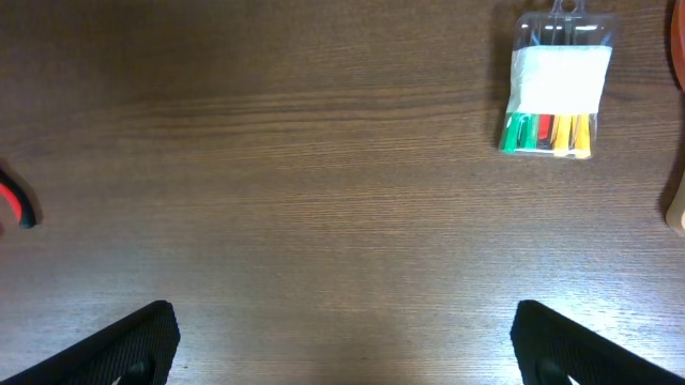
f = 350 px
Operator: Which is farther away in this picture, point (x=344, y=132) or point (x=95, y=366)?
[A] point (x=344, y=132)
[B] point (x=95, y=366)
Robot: [A]
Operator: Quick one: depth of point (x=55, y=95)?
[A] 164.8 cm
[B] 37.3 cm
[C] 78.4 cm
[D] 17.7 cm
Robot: [B]
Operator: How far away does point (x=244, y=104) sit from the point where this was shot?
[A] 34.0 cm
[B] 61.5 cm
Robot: [A]
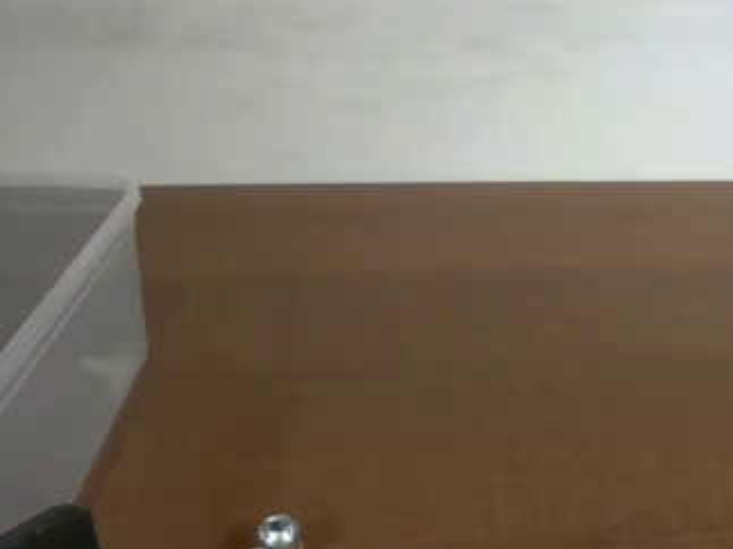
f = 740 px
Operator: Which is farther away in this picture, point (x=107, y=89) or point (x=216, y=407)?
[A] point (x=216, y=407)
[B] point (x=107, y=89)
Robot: [B]
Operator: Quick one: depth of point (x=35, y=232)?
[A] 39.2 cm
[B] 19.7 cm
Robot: [A]
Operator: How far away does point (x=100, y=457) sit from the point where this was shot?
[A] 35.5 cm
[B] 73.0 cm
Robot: [A]
